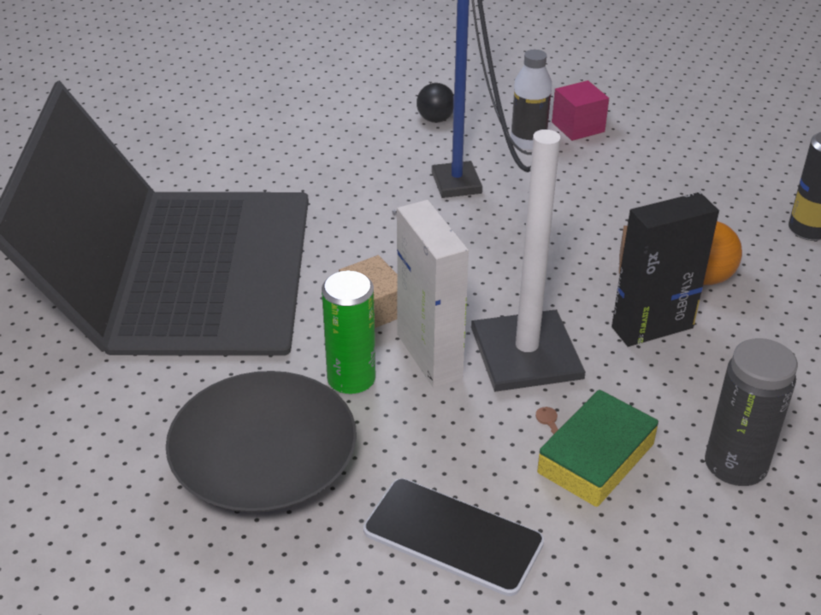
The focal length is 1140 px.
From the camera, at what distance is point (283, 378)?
119.6cm

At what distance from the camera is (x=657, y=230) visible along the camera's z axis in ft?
3.883

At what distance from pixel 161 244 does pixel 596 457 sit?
0.612 meters

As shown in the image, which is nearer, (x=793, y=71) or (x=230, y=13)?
(x=793, y=71)

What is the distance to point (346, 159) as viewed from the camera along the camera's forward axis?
157.6 cm

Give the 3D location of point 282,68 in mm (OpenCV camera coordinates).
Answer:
(-198, -370, 1769)

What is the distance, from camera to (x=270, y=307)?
1318 mm

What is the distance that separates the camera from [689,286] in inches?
49.63

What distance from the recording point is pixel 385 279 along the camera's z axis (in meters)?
1.307

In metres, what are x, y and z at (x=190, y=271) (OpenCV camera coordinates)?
(-0.264, -0.043, 1.366)

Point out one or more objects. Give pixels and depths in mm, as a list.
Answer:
- can [349, 332]: 1164 mm
- jar [751, 411]: 1059 mm

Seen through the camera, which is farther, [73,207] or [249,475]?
[73,207]

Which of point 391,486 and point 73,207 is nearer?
point 391,486

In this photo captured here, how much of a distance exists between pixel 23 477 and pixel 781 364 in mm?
740

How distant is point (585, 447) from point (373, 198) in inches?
20.60

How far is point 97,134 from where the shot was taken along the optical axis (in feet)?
4.656

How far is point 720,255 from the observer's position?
1.322 metres

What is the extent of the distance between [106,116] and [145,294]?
0.438m
